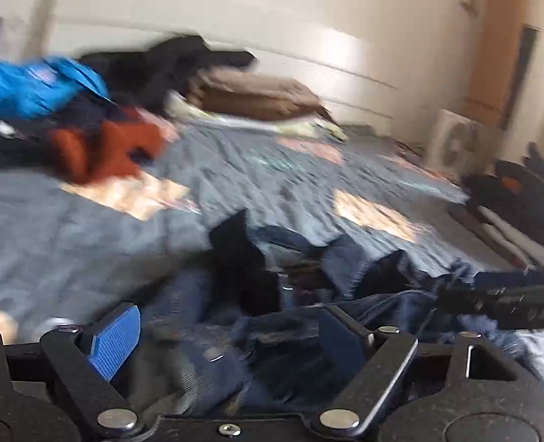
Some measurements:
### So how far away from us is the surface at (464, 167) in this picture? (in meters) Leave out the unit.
1.871

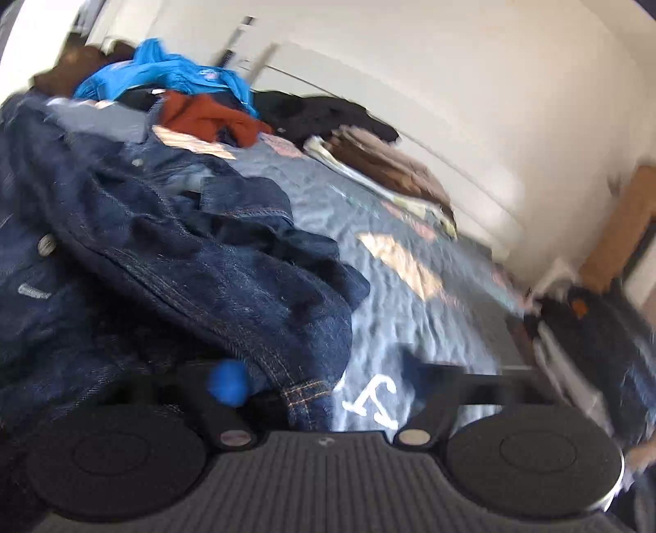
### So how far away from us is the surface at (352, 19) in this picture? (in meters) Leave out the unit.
1.228

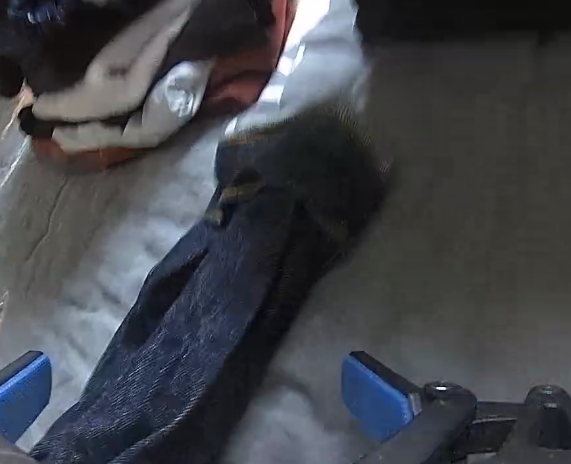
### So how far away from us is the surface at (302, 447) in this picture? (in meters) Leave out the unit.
0.161

